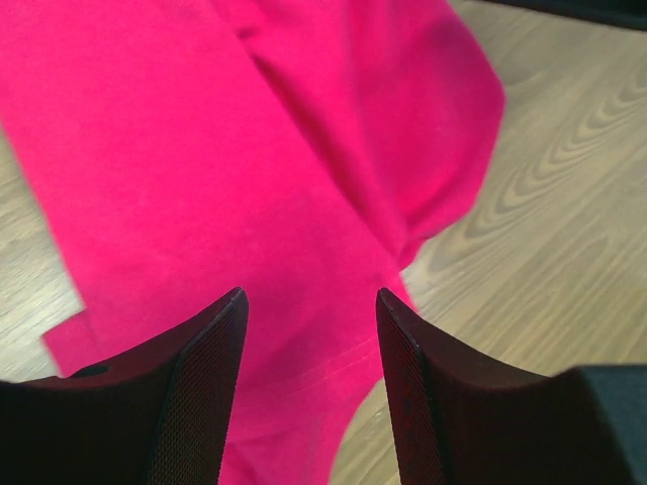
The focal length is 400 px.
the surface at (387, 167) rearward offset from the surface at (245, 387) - 3.7 cm
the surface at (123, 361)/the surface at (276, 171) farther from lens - the surface at (276, 171)
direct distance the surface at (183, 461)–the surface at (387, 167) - 18.6 cm
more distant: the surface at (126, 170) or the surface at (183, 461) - the surface at (126, 170)
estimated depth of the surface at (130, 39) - 18.4 cm
